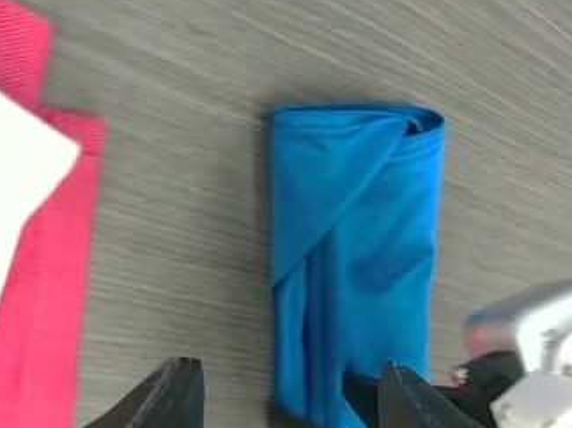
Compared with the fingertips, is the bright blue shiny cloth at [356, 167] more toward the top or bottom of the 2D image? The bright blue shiny cloth at [356, 167] is closer to the top edge than the fingertips.
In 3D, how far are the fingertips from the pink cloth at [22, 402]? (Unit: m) About 0.155 m from the pink cloth at [22, 402].
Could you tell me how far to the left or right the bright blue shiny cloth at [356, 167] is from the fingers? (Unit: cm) Around 2.7 cm to the right.
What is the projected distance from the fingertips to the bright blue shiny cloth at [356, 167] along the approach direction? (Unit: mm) Estimated 152 mm.
